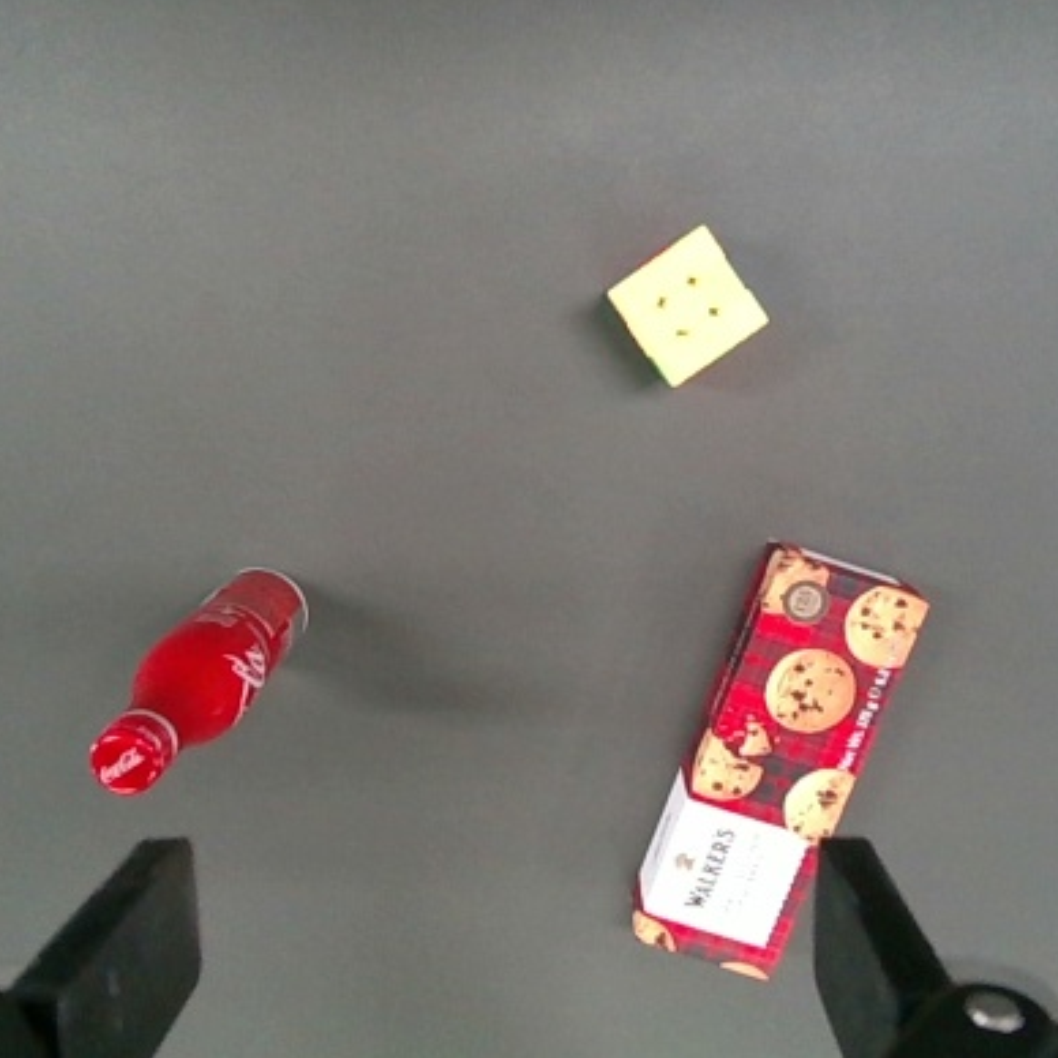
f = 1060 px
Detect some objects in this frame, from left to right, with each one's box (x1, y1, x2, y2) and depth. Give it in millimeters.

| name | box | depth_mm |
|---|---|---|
| red soda bottle | [90, 570, 308, 794] | 468 |
| yellow sponge | [608, 226, 769, 387] | 506 |
| red cookie box | [633, 543, 927, 979] | 558 |

